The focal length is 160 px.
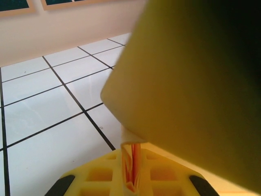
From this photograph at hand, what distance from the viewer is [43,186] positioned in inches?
5.73

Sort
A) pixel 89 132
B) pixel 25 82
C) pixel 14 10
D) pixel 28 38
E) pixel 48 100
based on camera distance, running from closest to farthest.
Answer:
pixel 89 132 → pixel 48 100 → pixel 25 82 → pixel 14 10 → pixel 28 38

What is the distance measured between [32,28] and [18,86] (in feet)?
0.682

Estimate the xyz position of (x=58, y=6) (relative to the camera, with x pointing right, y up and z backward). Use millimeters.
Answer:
(-195, 251, -437)

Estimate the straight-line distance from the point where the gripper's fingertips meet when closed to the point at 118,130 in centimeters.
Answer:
10.1

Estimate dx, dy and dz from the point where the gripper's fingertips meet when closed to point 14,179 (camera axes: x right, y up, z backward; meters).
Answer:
(-0.112, -0.043, -0.060)

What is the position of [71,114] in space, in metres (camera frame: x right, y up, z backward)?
(-0.081, -0.022, -0.225)

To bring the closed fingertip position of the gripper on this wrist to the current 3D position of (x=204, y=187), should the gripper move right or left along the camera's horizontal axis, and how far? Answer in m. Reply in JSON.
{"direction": "right", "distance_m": 0.024}

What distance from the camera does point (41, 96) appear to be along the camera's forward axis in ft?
0.887

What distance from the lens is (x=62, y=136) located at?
194mm

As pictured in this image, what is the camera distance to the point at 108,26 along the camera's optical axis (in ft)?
1.765

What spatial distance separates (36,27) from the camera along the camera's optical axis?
1.404 ft

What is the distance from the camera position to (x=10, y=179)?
0.154 metres

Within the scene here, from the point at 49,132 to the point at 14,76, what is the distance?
0.225m

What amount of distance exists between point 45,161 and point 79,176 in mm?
130

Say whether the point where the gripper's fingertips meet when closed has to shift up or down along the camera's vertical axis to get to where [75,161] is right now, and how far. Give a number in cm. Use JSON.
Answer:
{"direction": "down", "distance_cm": 3.0}

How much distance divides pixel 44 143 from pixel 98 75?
0.166 m

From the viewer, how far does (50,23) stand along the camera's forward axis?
442 mm

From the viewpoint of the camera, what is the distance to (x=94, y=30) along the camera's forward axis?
517 millimetres

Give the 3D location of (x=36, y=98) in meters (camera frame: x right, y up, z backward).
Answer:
(-0.155, 0.001, -0.267)

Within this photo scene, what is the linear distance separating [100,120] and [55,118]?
0.065 m

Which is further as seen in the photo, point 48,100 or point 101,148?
point 48,100

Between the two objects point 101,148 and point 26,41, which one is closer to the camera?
point 101,148

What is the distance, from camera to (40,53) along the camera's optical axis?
453mm

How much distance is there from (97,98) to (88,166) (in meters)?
0.188

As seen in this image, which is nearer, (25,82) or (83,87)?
(83,87)

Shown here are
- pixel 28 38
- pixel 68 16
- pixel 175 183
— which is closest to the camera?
pixel 175 183
